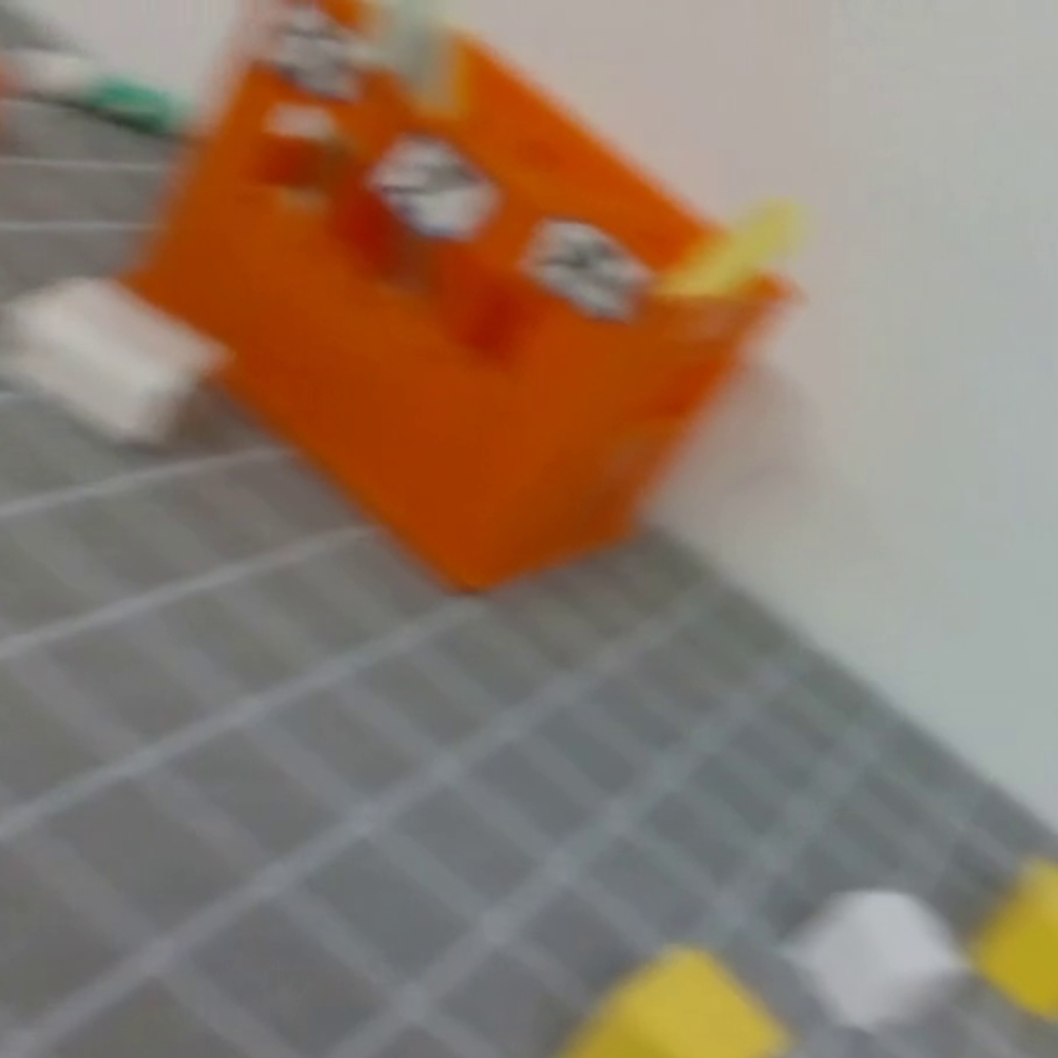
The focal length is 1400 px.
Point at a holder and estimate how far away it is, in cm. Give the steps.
Location: (462, 350)
Edges: (217, 122), (661, 466)
Apparent size = √((661 − 217)² + (466 − 122)²) = 562 px
Real size ≈ 20.0 cm
Distance = focal length × real size ÷ apparent size = 1400 × 20.0 ÷ 562 = 49.8 cm
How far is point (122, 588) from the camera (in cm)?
37.1
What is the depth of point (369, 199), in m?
0.489
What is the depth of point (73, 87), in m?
0.612
